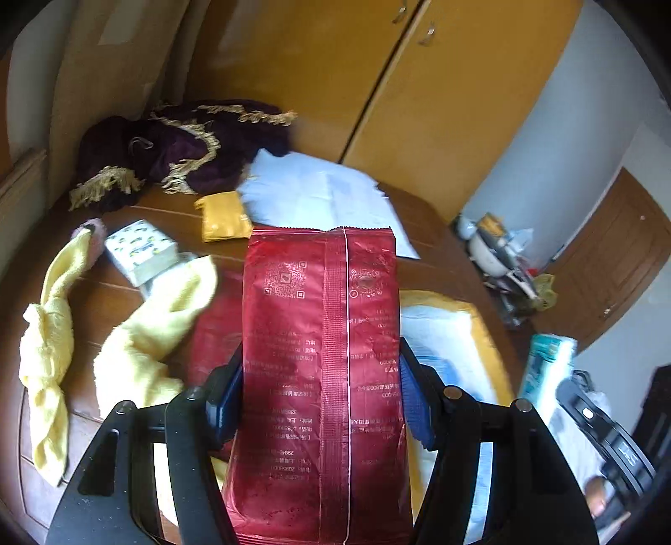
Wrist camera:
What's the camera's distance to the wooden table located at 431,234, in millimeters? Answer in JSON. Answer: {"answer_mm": 525}
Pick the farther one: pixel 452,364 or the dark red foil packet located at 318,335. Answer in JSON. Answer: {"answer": "pixel 452,364"}
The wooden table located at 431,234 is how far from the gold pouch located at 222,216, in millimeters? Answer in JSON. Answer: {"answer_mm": 431}
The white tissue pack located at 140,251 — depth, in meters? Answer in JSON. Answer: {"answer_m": 0.190}
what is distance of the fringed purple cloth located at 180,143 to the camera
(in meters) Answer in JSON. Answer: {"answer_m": 0.289}
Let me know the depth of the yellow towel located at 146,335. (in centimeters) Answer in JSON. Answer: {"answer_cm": 15.0}
